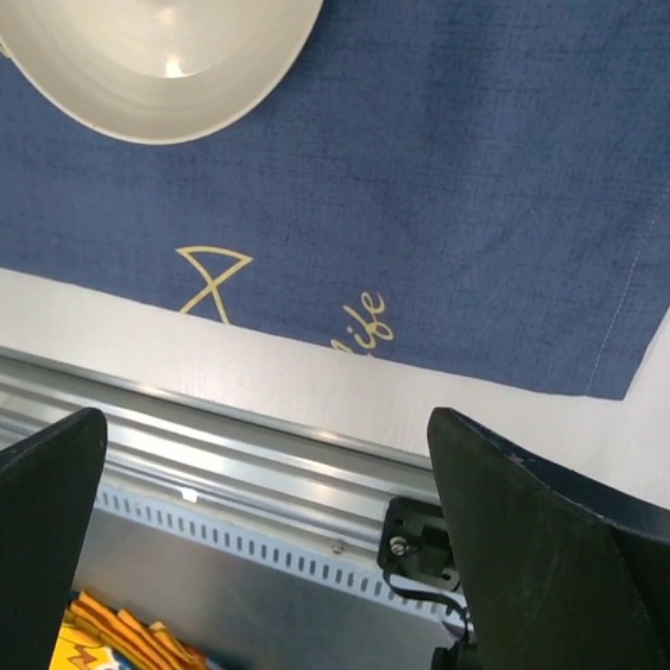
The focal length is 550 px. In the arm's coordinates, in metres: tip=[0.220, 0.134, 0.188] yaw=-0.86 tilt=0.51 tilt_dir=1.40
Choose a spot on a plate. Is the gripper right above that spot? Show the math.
Plate: pixel (144, 70)
Where the gripper would land: (379, 236)
Offset right in the image ≈ -0.133 m
Offset up in the image ≈ 0.079 m
Image right, in the arm's axes = (cos(yaw), sin(yaw)) = (cos(-0.86), sin(-0.86)) = (0.652, -0.758)
Image up, in the arm's axes = (-sin(yaw), cos(yaw)) = (0.758, 0.652)
Move = offset right · image right + offset up · image up = -0.133 · (0.652, -0.758) + 0.079 · (0.758, 0.652) = (-0.027, 0.152) m
Goal = tip + move = (0.220, 0.134) + (-0.027, 0.152) = (0.193, 0.286) m
Distance to move = √((-0.027)² + 0.152²) = 0.154 m
Lined up (within 0.02 m)? 0.154 ≥ 0.02, so no
